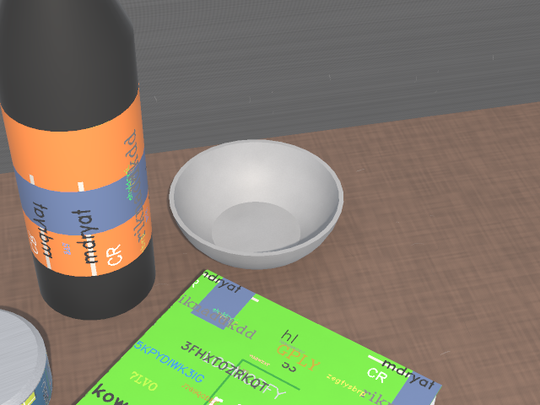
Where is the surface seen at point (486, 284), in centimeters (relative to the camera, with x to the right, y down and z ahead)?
(14.2, 5.4, 63.6)

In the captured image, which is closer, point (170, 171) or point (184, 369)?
point (184, 369)

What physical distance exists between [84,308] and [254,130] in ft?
1.488

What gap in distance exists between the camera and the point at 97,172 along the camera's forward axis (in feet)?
1.740

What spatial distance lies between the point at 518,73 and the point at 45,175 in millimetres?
666

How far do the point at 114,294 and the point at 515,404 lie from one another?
0.249 meters

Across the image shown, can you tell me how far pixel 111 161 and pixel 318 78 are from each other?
19.41 inches

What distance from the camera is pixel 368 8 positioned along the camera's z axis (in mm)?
951

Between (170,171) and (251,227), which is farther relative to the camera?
(170,171)

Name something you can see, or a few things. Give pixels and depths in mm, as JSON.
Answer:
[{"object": "bowl", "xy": [256, 202], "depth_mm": 685}]

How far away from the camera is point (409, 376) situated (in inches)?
21.43

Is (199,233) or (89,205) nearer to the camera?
(89,205)

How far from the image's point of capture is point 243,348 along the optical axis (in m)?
0.557

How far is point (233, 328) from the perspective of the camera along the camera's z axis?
568mm

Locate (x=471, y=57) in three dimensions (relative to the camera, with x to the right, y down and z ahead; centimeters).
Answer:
(21.2, -15.3, 102.2)

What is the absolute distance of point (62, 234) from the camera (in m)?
0.558

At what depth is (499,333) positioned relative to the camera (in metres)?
0.605

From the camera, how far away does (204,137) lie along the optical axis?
1.010 meters
